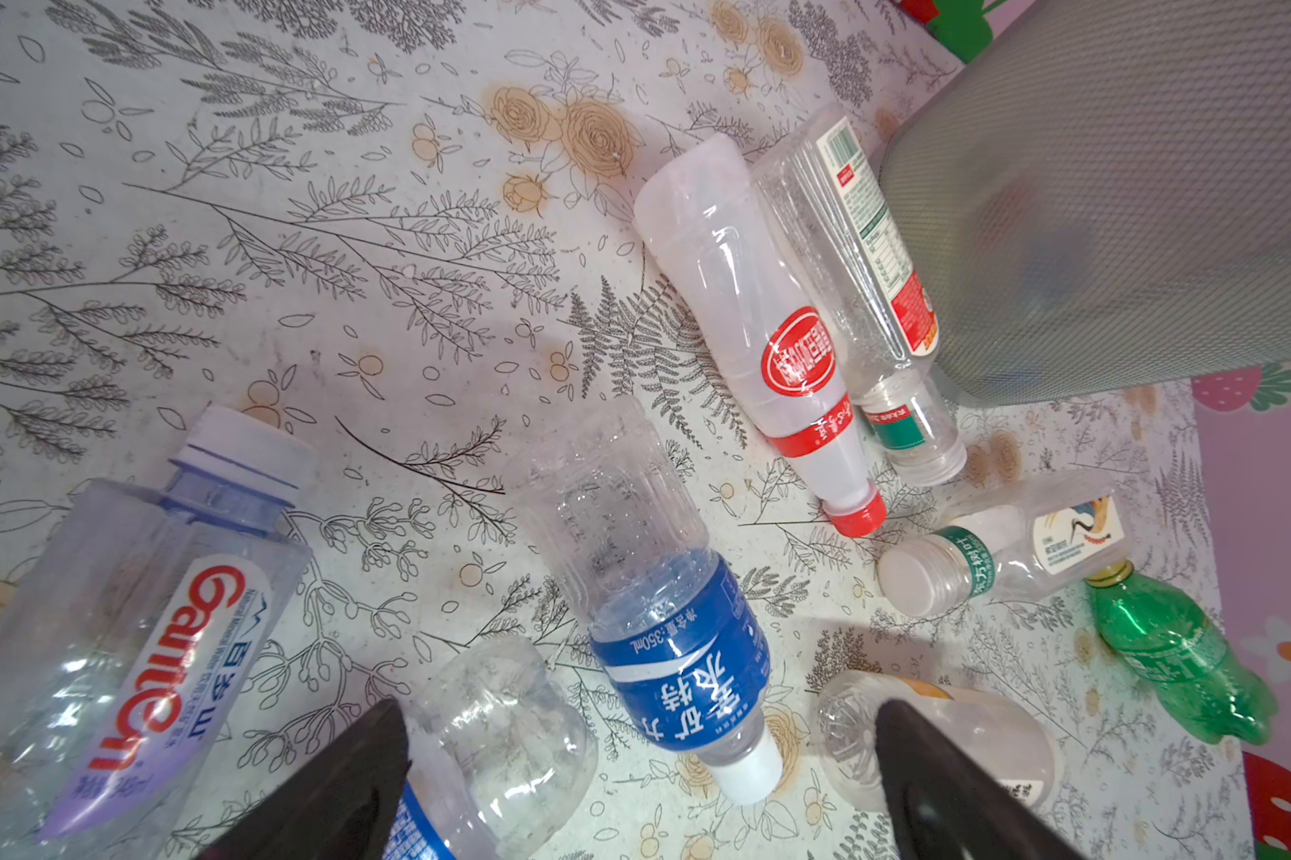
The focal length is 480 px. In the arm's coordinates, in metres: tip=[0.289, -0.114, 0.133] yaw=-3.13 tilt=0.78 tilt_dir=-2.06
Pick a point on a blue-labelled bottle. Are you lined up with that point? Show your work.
Blue-labelled bottle: pixel (673, 639)
Where the gripper would land if lowered vertically: (515, 636)
Offset right in the picture ≈ 0.043 m
Offset up in the picture ≈ 0.005 m
Picture right, in the arm's axes = (cos(yaw), sin(yaw)) = (cos(-3.13), sin(-3.13)) = (-1.000, -0.012)
Picture up, in the arm's axes = (-sin(yaw), cos(yaw)) = (0.012, -1.000)
Move = offset right × picture right + offset up × picture up = 0.043 × (-1.000, -0.012) + 0.005 × (0.012, -1.000) = (-0.043, -0.006) m
Goal = tip + move = (0.289, -0.114) + (-0.043, -0.006) = (0.246, -0.120) m
Length of the move = √((-0.043)² + (-0.006)²) = 0.043 m
Lined up (within 0.02 m)? 0.043 ≥ 0.02, so no
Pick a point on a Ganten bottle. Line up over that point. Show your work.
Ganten bottle: pixel (123, 639)
Where the gripper would land if lowered vertically: (515, 636)
Offset right in the picture ≈ -0.106 m
Offset up in the picture ≈ 0.013 m
Picture right, in the arm's axes = (cos(yaw), sin(yaw)) = (cos(-3.13), sin(-3.13)) = (-1.000, -0.012)
Picture up, in the arm's axes = (-sin(yaw), cos(yaw)) = (0.012, -1.000)
Move = offset right × picture right + offset up × picture up = -0.106 × (-1.000, -0.012) + 0.013 × (0.012, -1.000) = (0.106, -0.012) m
Goal = tip + move = (0.289, -0.114) + (0.106, -0.012) = (0.395, -0.126) m
Length of the move = √(0.106² + (-0.012)²) = 0.107 m
Already lined up (within 0.02 m)? 0.107 ≥ 0.02, so no
